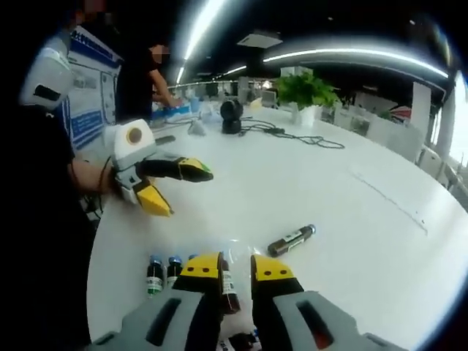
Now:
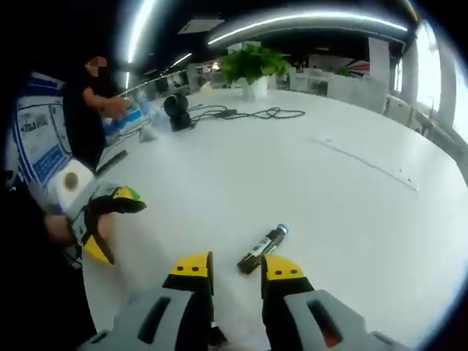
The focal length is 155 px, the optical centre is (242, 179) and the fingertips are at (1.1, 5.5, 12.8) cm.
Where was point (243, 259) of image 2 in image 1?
[275, 242]
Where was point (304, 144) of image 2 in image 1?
[339, 172]
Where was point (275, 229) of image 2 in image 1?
[306, 227]
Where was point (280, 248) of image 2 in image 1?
[305, 243]
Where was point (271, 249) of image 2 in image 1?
[299, 241]
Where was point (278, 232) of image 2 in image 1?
[307, 229]
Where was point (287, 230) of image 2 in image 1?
[315, 230]
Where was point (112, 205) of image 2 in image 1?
[170, 171]
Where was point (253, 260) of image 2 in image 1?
[282, 245]
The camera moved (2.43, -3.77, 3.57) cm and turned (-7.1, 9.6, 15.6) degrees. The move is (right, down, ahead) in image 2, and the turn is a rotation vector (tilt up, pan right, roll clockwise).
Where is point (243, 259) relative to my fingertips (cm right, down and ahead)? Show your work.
In image 1: (275, 242)
Lens distortion: small
Corrected for the turn = (275, 242) rotated by (7.1, -9.6, -15.6) degrees = (260, 212)
Shift in y = 212 - 259 = -47 px
Pixels from centre = 212 - 179 = 33 px
Depth = (focal length · move down - pixels from centre · move ahead) / shift = (155 · (-3.77) - 33 · 3.57) / (-47) = (-584.35 - 117.81) / (-47) = -702.16 / (-47) = 14.9 cm
Right of the camera ≈ 0.1 cm
Down from the camera ≈ 8.4 cm
From the fingertips = (right, down, depth) - fingertips = (0.1, 8.4, 14.9) - (1.1, 5.5, 12.8) = (-1.0, 2.9, 2.1) cm
Between the fingers? no
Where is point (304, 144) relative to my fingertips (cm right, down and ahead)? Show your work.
In image 1: (339, 172)
Lens distortion: too large to triangulate
Estimated depth ≈ 31.9 cm
Right of the camera ≈ 13.8 cm
Down from the camera ≈ -7.9 cm
From the fingertips = (right, down, depth) - fingertips = (13.8, -7.9, 31.9) - (1.1, 5.5, 12.8) = (12.7, -13.4, 19.1) cm
Between the fingers? no
